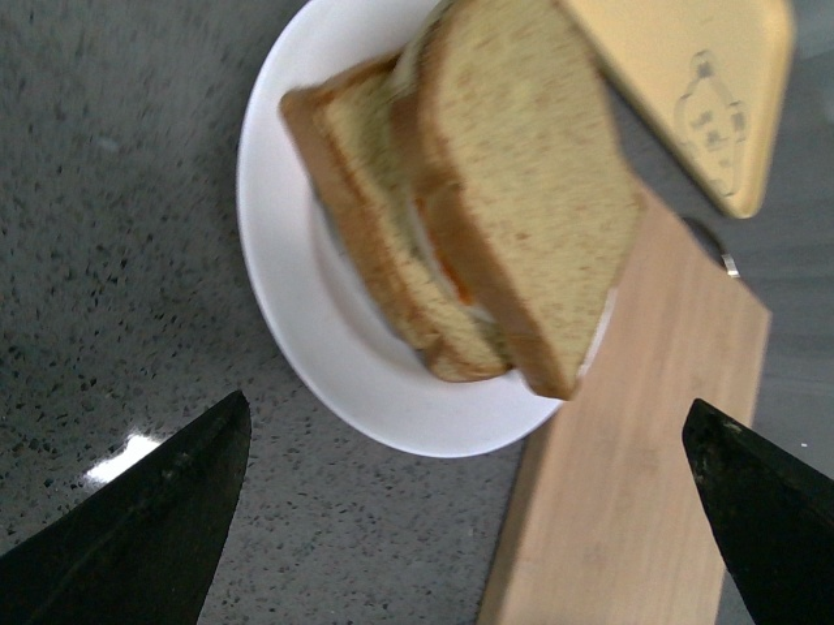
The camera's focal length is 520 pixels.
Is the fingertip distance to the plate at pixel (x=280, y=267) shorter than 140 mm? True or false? True.
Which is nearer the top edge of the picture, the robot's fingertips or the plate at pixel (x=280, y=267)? The plate at pixel (x=280, y=267).
